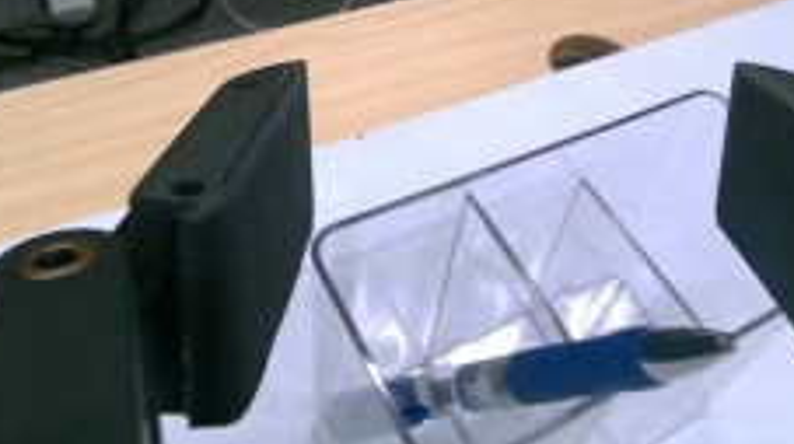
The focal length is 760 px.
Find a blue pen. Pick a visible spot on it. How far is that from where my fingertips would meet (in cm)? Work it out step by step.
Where the fingertips would meet: pixel (533, 125), depth ≈ 11.2 cm
Blue pen: pixel (638, 358), depth ≈ 14.2 cm
Forward = object depth − fingertip depth = 14.2 − 11.2 = 3.0 cm
Right of the fingertips ≈ 2.2 cm
Down from the fingertips ≈ 4.4 cm
Total distance = √(forward² + right² + down²) = √(3.0² + 2.2² + 4.4²) = 5.8 cm
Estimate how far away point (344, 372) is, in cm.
17.0
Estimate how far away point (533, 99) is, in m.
0.356
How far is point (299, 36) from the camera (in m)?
0.394
